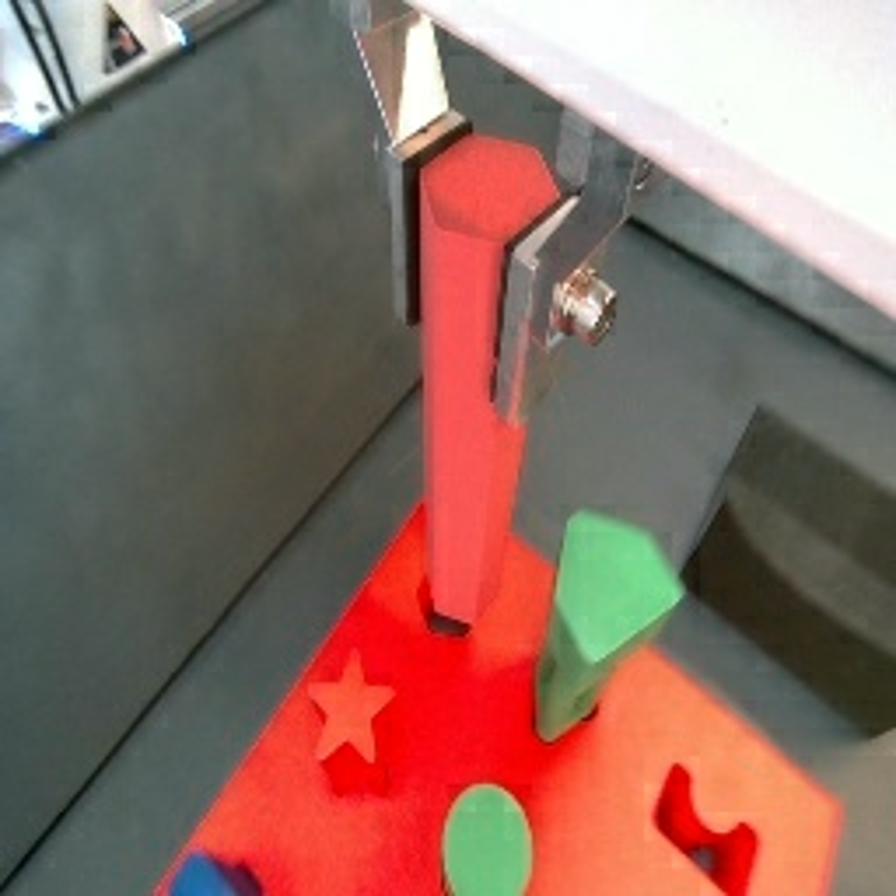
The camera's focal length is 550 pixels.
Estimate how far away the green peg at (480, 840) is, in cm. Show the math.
Actual size ≈ 3.1 cm
Edge pixels: (442, 840), (530, 840)
Size in the image = 530 − 442 = 88 px
Distance = focal length × actual size ÷ size in the image = 550 × 3.1 ÷ 88 = 19.4 cm
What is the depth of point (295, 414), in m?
0.360
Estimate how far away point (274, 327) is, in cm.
35.1
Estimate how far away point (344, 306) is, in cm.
37.9
